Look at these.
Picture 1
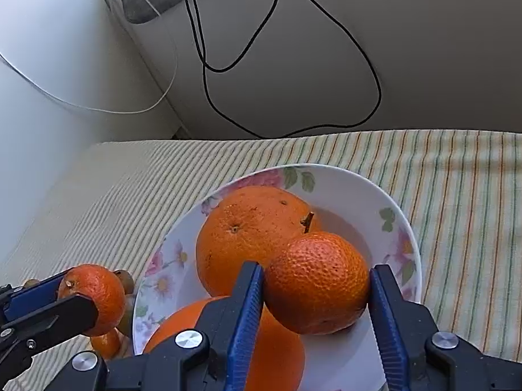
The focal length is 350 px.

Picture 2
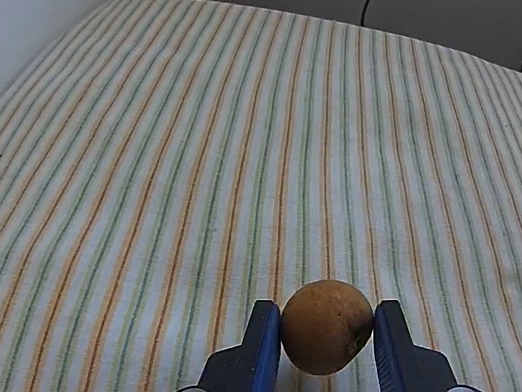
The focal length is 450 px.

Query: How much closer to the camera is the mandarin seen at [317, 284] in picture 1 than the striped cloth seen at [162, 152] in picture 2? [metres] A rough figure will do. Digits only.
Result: 0.08
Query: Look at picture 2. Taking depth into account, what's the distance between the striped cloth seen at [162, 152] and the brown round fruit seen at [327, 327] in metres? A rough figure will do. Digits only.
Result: 0.12
